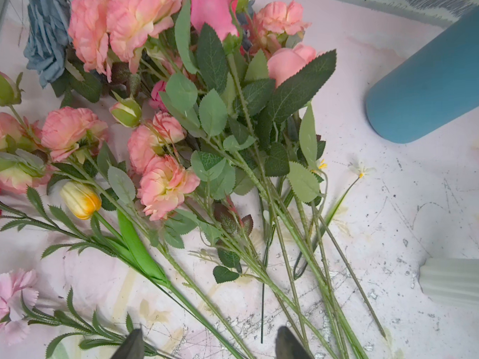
<question>Between the blue cylinder vase and the yellow bud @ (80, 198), which object is the farther one from the gripper's fingertips?</question>
<answer>The blue cylinder vase</answer>
<question>Is the pale pink carnation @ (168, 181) left or right of the fingertips from this viewpoint?</question>
<answer>Left</answer>
<question>Which direction in the image, down or up, should the blue cylinder vase be moved toward the pale pink carnation?</question>
<answer>Down</answer>
